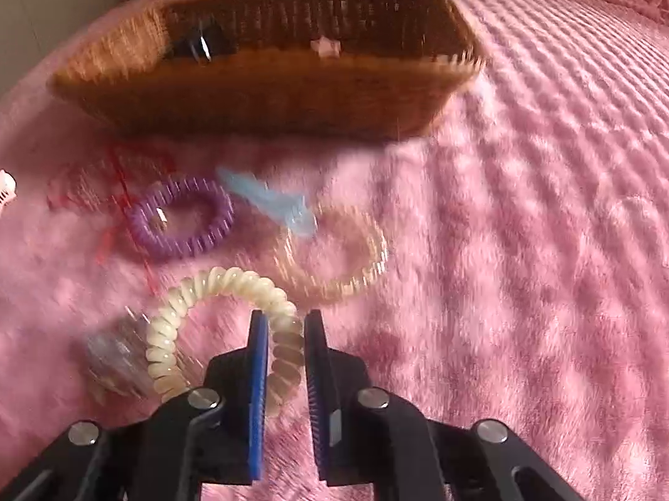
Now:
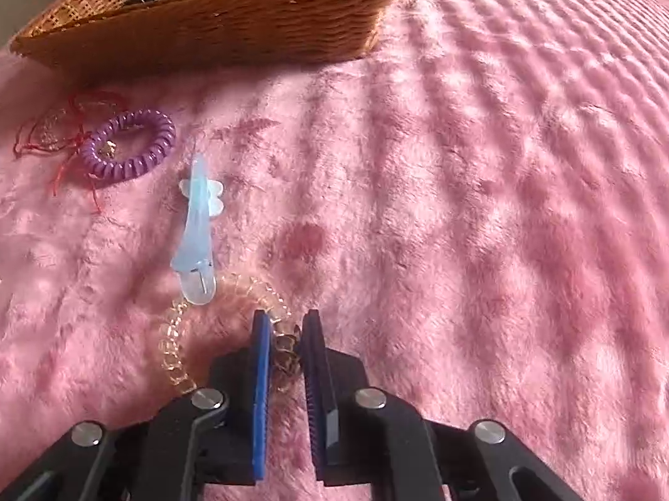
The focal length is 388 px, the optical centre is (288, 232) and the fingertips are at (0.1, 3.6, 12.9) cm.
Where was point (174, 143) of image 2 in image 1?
[233, 222]
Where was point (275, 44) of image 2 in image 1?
[339, 119]
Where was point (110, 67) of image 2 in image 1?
[156, 122]
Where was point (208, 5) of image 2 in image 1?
[270, 75]
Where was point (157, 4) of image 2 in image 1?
[212, 64]
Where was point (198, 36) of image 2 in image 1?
[256, 104]
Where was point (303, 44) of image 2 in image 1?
[367, 122]
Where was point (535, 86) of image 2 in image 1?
[586, 174]
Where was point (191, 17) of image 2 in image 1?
[251, 85]
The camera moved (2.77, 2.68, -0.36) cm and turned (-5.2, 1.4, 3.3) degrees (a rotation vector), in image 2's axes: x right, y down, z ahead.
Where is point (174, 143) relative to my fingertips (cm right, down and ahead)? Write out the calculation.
In image 1: (233, 222)
Lens distortion: too large to triangulate
Depth by eye ≈ 19.6 cm
Right of the camera ≈ -6.0 cm
Down from the camera ≈ -4.7 cm
From the fingertips = (right, down, depth) − fingertips = (-6.0, -4.7, 19.6) − (0.1, 3.6, 12.9) = (-6.1, -8.3, 6.7) cm
If I closed now, would that point be between the fingertips? no
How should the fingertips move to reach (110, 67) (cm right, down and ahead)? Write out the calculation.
In image 1: (156, 122)
Lens distortion: too large to triangulate
Depth by eye ≈ 24.0 cm
Right of the camera ≈ -12.8 cm
Down from the camera ≈ -11.9 cm
From the fingertips = (right, down, depth) − fingertips = (-12.8, -11.9, 24.0) − (0.1, 3.6, 12.9) = (-12.9, -15.5, 11.1) cm
If I closed now, would that point be between the fingertips? no
